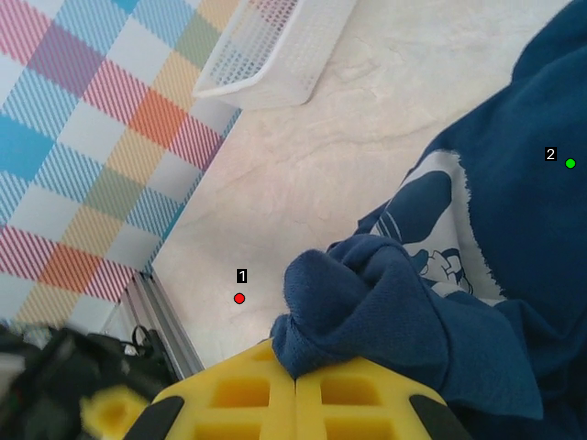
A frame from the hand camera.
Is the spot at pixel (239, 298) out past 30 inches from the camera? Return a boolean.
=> False
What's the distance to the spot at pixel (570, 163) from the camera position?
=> 9.0 inches
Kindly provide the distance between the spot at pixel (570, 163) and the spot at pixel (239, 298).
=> 15.0 inches
